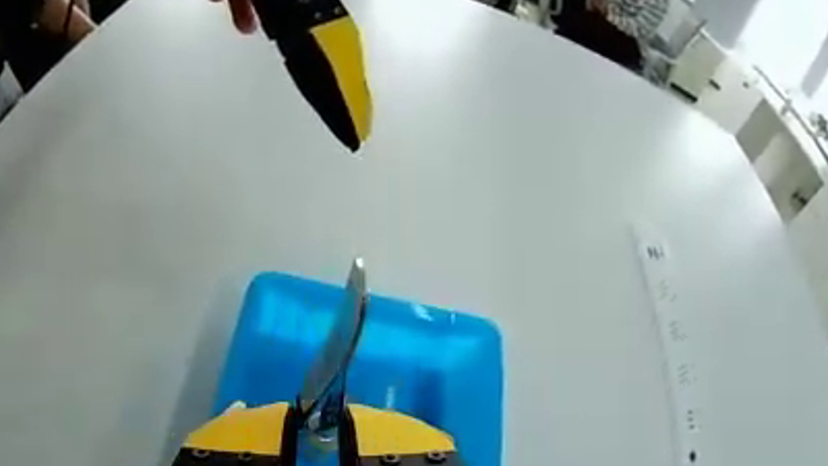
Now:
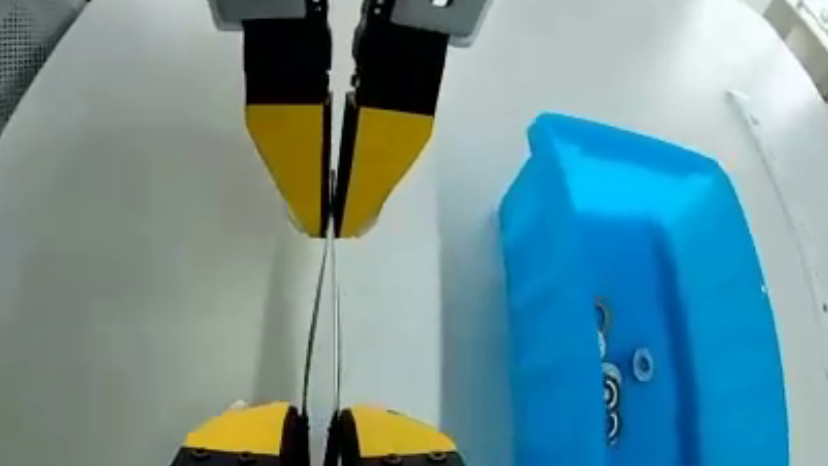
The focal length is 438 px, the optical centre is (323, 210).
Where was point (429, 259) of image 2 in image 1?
[183, 365]
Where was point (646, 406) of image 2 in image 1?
out of view
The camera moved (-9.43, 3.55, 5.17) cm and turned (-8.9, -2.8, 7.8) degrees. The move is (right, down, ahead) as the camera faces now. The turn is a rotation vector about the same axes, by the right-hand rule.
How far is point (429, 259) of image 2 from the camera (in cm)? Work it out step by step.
In image 1: (183, 365)
Lens distortion: too large to triangulate
Depth by eye: about 16.9 cm
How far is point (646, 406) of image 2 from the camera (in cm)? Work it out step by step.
In image 1: out of view, so can't triangulate
Depth by eye: about 13.5 cm
